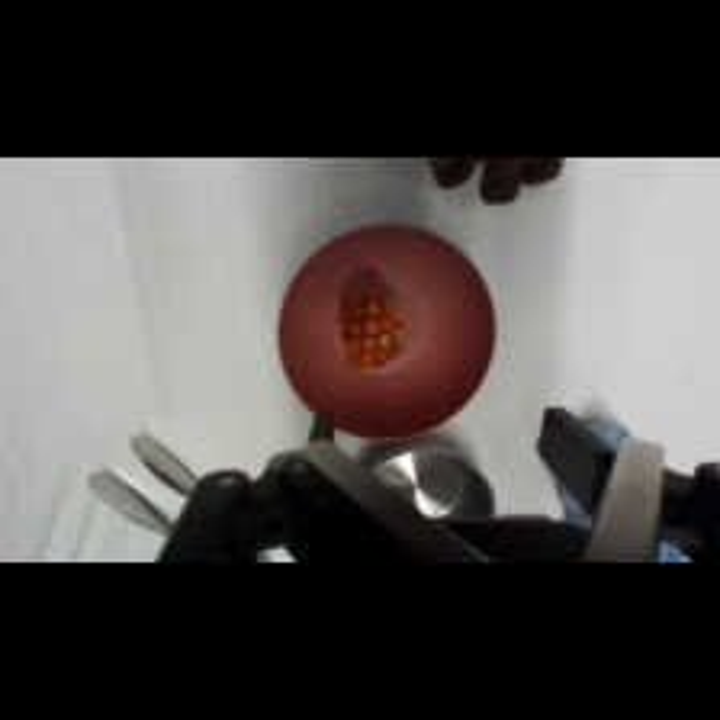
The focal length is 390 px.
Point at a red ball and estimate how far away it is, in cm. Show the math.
Position in the image: (371, 323)
Endpoints: (371, 274), (371, 364)
Apparent span = 364 - 274 = 90 px
Actual span ≈ 8.2 cm
Depth = focal length · actual span / apparent span = 390 · 8.2 / 90 = 35.5 cm
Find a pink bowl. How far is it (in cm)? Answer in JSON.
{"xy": [306, 361], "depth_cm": 33.7}
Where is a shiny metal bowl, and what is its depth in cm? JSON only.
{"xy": [422, 474], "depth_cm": 39.7}
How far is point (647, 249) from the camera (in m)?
0.350
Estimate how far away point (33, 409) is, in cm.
37.6
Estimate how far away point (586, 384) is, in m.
0.381
